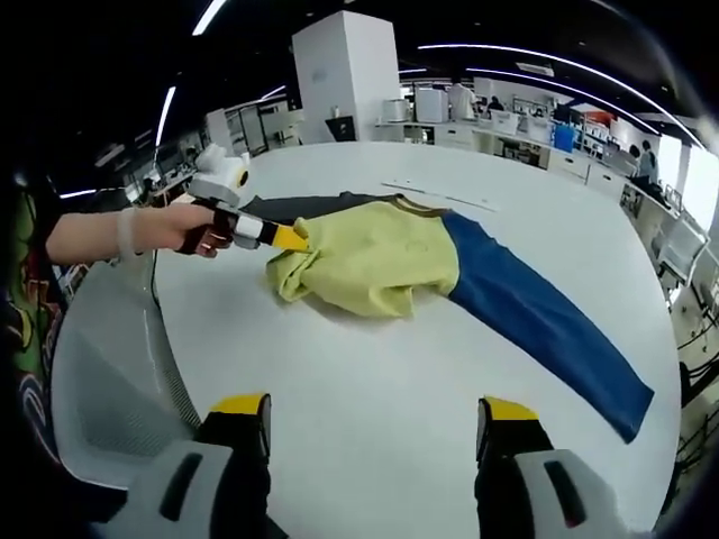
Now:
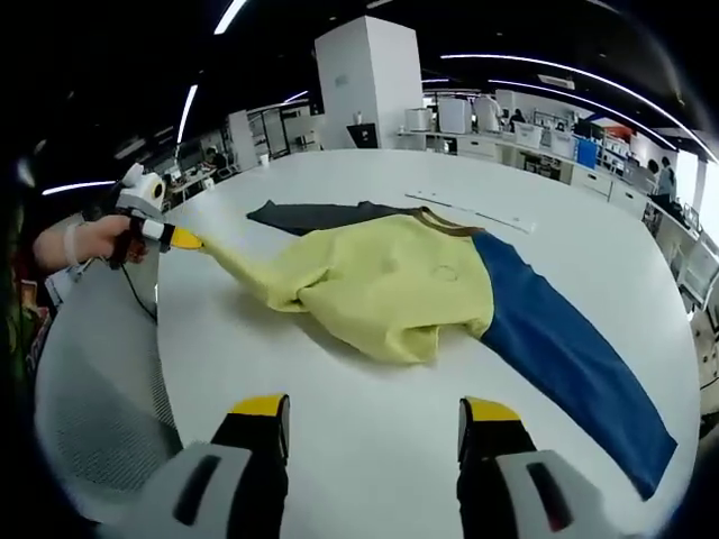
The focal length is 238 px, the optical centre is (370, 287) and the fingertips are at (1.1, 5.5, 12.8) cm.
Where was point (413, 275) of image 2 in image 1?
[389, 248]
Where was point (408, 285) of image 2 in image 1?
[384, 256]
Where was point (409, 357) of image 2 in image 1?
[388, 312]
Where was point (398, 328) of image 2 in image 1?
[377, 288]
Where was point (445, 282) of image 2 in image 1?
[417, 253]
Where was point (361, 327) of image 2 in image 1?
[346, 289]
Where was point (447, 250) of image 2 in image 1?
[419, 229]
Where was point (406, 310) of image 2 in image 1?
[383, 274]
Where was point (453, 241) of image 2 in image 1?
[424, 221]
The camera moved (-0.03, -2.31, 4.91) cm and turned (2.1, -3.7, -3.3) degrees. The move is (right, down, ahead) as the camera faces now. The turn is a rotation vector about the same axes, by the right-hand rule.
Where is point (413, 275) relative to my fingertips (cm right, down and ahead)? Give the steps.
In image 1: (389, 248)
Lens distortion: small
Corrected for the turn = (389, 248) rotated by (-2.1, 3.7, 3.3) degrees = (406, 258)
Shift in y = 258 - 275 = -17 px
Pixels from centre = 258 - 287 = -29 px
Depth = (focal length × move down - pixels from centre × move ahead) / shift = (238 × (-2.31) - (-29) × 4.91) / (-17) = (-549.78 - (-142.39)) / (-17) = -407.39 / (-17) = 24.0 cm
Right of the camera = (x - centre x) × depth / focal length = (413 - 370) × 24.0 / 238 = 4.3 cm
Down from the camera = (y - centre y) × depth / focal length = (275 - 287) × 24.0 / 238 = -1.2 cm
From the fingertips = (right, down, depth) - fingertips = (4.3, -1.2, 24.0) - (1.1, 5.5, 12.8) = (3.2, -6.7, 11.2) cm
Between the fingers? no
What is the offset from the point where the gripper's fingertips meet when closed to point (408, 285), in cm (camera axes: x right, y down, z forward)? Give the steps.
In image 1: (384, 256)
Lens distortion: small
Corrected for the turn = (384, 256) rotated by (-2.1, 3.7, 3.3) degrees = (401, 266)
Shift in y = 266 - 285 = -19 px
Pixels from centre = 266 - 287 = -21 px
Depth = (focal length × move down - pixels from centre × move ahead) / shift = (238 × (-2.31) - (-21) × 4.91) / (-19) = (-549.78 - (-103.11)) / (-19) = -446.67 / (-19) = 23.5 cm
Right of the camera = (x - centre x) × depth / focal length = (408 - 370) × 23.5 / 238 = 3.8 cm
Down from the camera = (y - centre y) × depth / focal length = (285 - 287) × 23.5 / 238 = -0.2 cm
From the fingertips = (right, down, depth) - fingertips = (3.8, -0.2, 23.5) - (1.1, 5.5, 12.8) = (2.7, -5.7, 10.7) cm
Between the fingers? no
